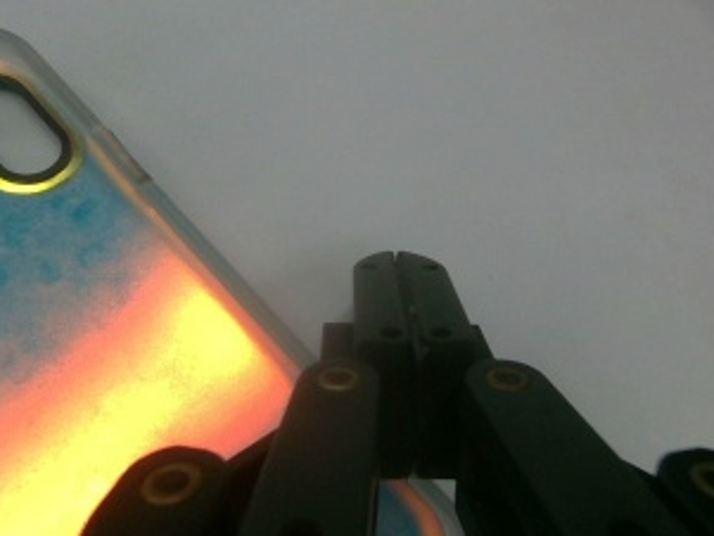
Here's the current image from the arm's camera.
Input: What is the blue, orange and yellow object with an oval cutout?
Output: A phone case.
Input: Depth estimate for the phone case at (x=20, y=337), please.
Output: 3.7 inches
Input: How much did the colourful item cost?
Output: Can't tell from the photo.
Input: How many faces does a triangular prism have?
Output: A triangular prism has five faces.
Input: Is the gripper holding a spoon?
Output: No, the gripper isn't holding a spoon.
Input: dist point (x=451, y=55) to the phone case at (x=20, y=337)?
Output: 5.3 inches
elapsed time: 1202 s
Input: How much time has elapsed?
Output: 1202 seconds have elapsed.
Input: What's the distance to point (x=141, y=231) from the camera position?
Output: 4.2 inches
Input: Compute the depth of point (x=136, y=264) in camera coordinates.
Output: 4.1 inches
